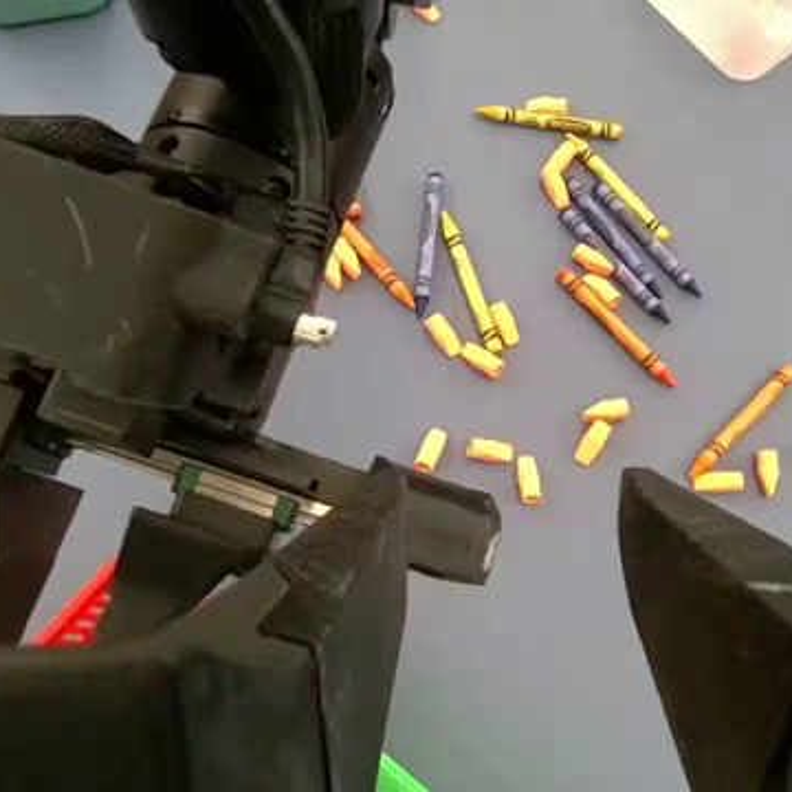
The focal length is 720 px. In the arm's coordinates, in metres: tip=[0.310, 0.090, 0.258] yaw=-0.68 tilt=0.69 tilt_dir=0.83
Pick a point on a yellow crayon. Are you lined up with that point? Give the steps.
Yellow crayon: pixel (489, 333)
Going straight down, the gripper lands at: (441, 600)
Offset right in the picture ≈ 0.025 m
Offset up in the picture ≈ 0.144 m
Picture right, in the arm's axes = (cos(yaw), sin(yaw)) = (cos(-0.68), sin(-0.68)) = (0.778, -0.629)
Picture up, in the arm's axes = (-sin(yaw), cos(yaw)) = (0.629, 0.778)
Move = offset right × picture right + offset up × picture up = 0.025 × (0.778, -0.629) + 0.144 × (0.629, 0.778) = (0.110, 0.096) m
New position = tip + move = (0.310, 0.090) + (0.110, 0.096) = (0.420, 0.186) m
Distance to move = √(0.110² + 0.096²) = 0.146 m
Lined up (within 0.02 m)? 0.146 ≥ 0.02, so no
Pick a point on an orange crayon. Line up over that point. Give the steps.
Orange crayon: pixel (588, 298)
Going straight down, the gripper lands at: (441, 600)
Offset right in the picture ≈ 0.082 m
Offset up in the picture ≈ 0.167 m
Picture right, in the arm's axes = (cos(yaw), sin(yaw)) = (cos(-0.68), sin(-0.68)) = (0.778, -0.629)
Picture up, in the arm's axes = (-sin(yaw), cos(yaw)) = (0.629, 0.778)
Move = offset right × picture right + offset up × picture up = 0.082 × (0.778, -0.629) + 0.167 × (0.629, 0.778) = (0.169, 0.078) m
New position = tip + move = (0.310, 0.090) + (0.169, 0.078) = (0.479, 0.168) m
Distance to move = √(0.169² + 0.078²) = 0.186 m
Lined up before moving (within 0.02 m)? 0.186 ≥ 0.02, so no
